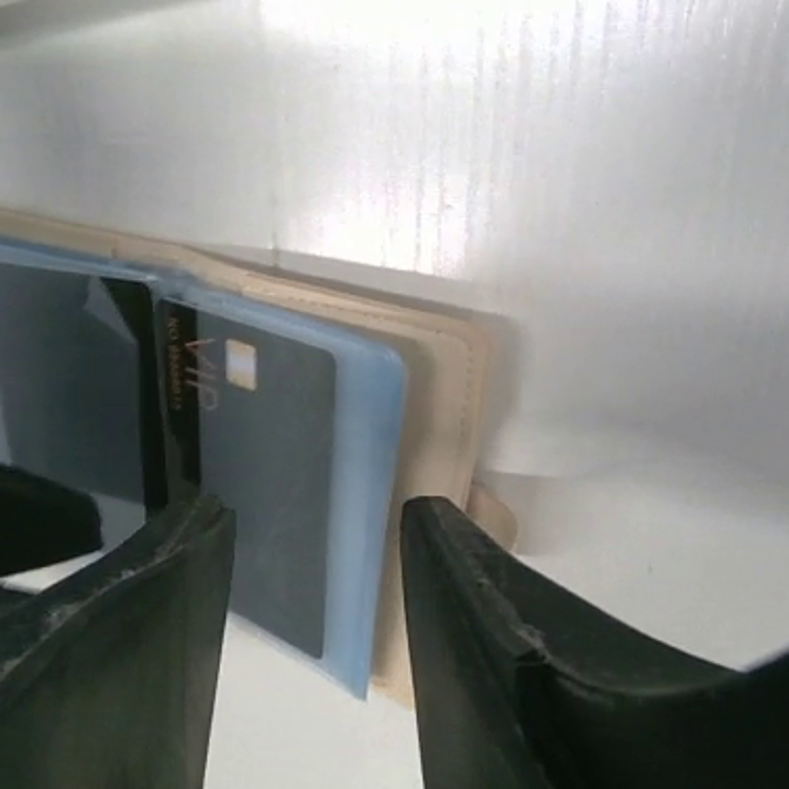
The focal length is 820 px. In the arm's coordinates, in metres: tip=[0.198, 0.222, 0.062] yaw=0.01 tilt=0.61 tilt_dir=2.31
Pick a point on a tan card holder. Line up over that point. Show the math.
Tan card holder: pixel (446, 350)
Going straight down, the gripper lands at: (400, 415)
Gap right in the image ≈ 0.007 m
Gap up in the image ≈ 0.016 m
Image right, in the arm's axes = (cos(yaw), sin(yaw)) = (cos(0.01), sin(0.01)) = (1.000, 0.010)
Image up, in the arm's axes = (-sin(yaw), cos(yaw)) = (-0.010, 1.000)
Move = gap right * image right + gap up * image up = 0.007 * (1.000, 0.010) + 0.016 * (-0.010, 1.000) = (0.007, 0.016) m
Goal = tip + move = (0.198, 0.222) + (0.007, 0.016) = (0.205, 0.238) m
Distance to move = sqrt(0.007^2 + 0.016^2) = 0.017 m
Lined up before moving (within 0.02 m)? 0.017 < 0.02, so yes
